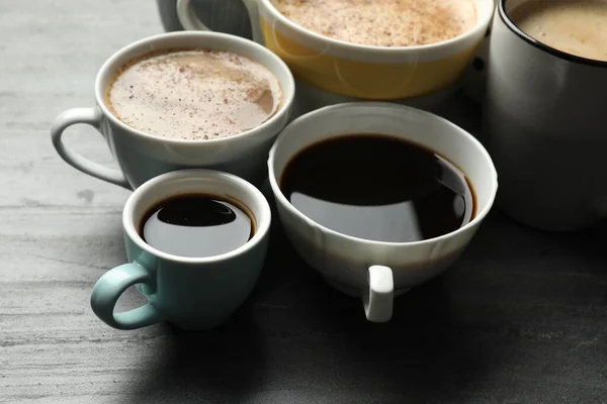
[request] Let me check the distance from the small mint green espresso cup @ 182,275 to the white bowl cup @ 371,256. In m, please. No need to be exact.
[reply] 0.08
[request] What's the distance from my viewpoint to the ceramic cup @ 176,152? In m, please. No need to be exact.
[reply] 0.53
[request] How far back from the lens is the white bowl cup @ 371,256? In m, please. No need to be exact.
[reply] 0.51
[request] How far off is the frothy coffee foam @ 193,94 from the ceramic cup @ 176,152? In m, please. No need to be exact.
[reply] 0.05
